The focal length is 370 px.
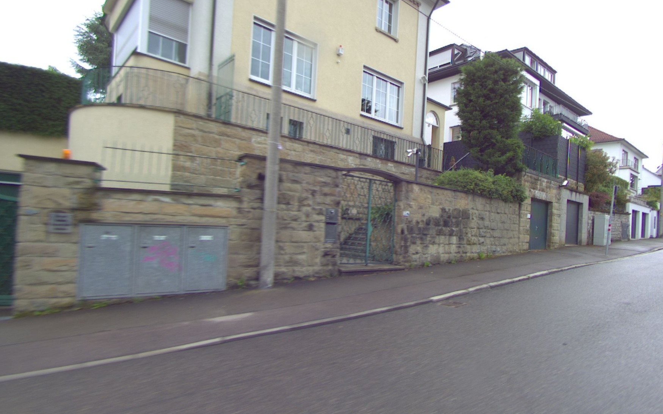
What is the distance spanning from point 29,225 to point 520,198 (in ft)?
50.2

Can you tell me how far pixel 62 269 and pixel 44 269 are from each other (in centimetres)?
23

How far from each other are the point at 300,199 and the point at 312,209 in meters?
0.39

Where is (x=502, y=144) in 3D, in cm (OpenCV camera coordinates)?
(665, -234, 1453)

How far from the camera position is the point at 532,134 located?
18781mm

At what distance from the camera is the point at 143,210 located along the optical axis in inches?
263

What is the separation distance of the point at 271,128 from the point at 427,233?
582 cm

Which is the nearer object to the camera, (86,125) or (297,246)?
(297,246)

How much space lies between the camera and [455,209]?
475 inches

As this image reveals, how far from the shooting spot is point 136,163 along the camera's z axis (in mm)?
9271

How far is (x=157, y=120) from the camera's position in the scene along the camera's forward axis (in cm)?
945

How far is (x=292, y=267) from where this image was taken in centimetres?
820

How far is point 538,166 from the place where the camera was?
16538mm

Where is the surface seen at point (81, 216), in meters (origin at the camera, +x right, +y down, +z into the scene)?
(-4.14, 0.15, 6.23)

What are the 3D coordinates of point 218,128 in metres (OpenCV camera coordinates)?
(-3.11, -2.08, 10.33)

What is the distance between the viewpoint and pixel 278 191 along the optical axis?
8.09m

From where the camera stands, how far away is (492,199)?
13.7 m

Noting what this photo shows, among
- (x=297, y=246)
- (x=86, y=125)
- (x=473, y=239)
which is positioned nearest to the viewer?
(x=297, y=246)

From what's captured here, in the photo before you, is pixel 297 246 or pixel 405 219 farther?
pixel 405 219

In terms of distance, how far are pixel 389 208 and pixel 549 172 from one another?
1157cm

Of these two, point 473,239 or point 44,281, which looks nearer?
point 44,281

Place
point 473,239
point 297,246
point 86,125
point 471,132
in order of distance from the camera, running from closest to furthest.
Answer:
point 297,246, point 86,125, point 473,239, point 471,132

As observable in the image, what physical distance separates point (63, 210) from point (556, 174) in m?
19.7
